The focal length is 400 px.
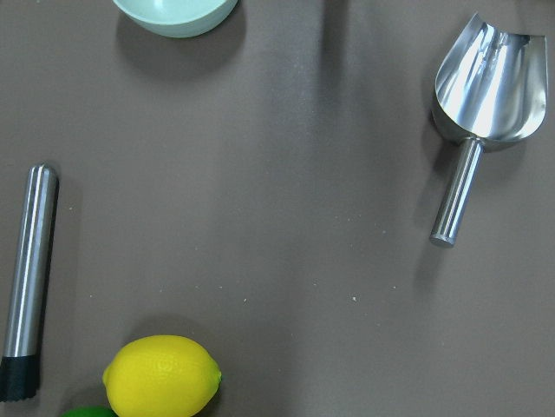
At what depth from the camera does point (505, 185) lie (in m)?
0.366

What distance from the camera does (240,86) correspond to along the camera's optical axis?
15.64 inches

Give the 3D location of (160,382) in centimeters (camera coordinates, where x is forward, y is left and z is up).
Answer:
(29.5, 8.7, -12.9)

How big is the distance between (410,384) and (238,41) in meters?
0.359

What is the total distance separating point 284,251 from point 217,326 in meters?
0.089

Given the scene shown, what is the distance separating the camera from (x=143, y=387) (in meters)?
0.294

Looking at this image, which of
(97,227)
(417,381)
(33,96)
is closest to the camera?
(417,381)

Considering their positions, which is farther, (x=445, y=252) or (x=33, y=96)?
(x=33, y=96)

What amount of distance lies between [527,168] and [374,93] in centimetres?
15.7

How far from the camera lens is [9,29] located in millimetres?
422

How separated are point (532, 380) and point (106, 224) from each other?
0.400m

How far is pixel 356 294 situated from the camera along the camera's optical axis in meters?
0.355

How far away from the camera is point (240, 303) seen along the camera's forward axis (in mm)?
359

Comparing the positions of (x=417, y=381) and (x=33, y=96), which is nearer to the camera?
(x=417, y=381)

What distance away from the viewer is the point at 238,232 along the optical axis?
0.371 m

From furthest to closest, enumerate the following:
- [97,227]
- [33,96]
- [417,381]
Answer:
[33,96] > [97,227] > [417,381]

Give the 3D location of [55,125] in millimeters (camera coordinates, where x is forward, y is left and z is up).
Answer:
(399, 223, 81)

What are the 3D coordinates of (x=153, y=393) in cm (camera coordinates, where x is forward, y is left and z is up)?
(29.3, 9.1, -13.6)

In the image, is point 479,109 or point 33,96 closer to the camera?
point 479,109

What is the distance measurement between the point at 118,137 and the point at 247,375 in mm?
255

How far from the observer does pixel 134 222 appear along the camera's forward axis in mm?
377

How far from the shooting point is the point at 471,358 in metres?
0.341

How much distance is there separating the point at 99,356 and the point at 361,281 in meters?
0.242
